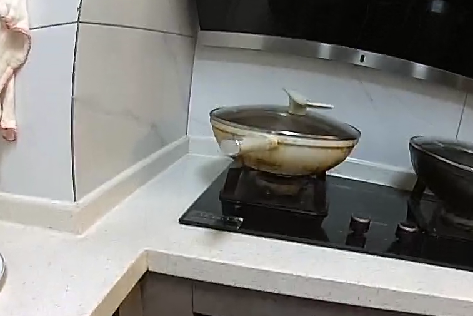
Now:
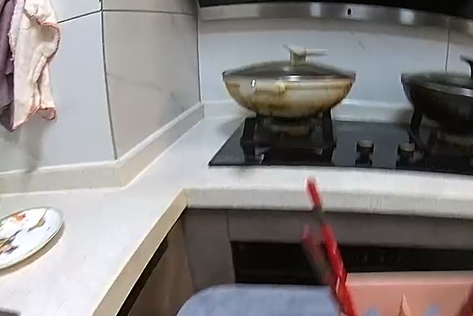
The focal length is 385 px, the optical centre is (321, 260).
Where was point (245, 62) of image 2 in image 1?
[239, 101]
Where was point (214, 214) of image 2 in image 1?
[178, 282]
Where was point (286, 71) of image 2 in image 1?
[282, 120]
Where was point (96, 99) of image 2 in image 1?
[60, 127]
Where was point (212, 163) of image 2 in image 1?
[183, 219]
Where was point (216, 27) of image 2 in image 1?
[215, 55]
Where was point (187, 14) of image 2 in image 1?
[184, 36]
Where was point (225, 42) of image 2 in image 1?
[222, 73]
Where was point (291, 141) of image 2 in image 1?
[277, 200]
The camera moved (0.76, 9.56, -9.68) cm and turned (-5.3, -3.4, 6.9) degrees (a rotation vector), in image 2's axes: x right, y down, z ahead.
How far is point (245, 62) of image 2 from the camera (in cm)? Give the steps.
Same point in image 1: (239, 101)
Lens distortion: too large to triangulate
Depth by eye ≈ 108.1 cm
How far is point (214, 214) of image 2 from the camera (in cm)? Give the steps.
Same point in image 1: (178, 282)
Lens distortion: too large to triangulate
Depth by eye ≈ 72.9 cm
